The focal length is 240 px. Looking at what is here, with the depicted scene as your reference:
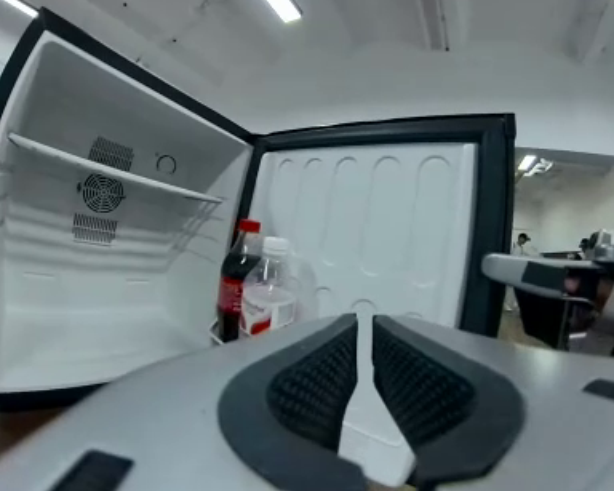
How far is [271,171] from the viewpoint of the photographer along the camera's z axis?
0.415m

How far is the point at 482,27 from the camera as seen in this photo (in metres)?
1.468

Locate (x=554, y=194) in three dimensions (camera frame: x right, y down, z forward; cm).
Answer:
(461.7, -76.8, 302.0)

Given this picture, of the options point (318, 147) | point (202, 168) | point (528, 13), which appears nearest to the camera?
point (318, 147)

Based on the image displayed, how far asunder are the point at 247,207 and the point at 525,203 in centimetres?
521.2

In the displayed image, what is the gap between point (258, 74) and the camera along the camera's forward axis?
3.620 m

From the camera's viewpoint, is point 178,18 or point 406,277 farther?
point 178,18

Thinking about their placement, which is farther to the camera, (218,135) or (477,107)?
(477,107)

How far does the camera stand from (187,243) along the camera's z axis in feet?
1.769

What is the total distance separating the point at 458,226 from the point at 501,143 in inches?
4.02

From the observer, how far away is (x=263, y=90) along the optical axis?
11.549 ft

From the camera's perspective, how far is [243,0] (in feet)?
7.172

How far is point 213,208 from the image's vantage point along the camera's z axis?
1.610 feet

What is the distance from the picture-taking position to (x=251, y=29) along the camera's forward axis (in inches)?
107.45

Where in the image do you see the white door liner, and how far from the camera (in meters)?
[365,234], 0.299 meters

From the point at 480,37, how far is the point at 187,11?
4.042m

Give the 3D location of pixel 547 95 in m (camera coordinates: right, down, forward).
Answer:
(2.303, -1.398, 1.308)

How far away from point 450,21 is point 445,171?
2839mm
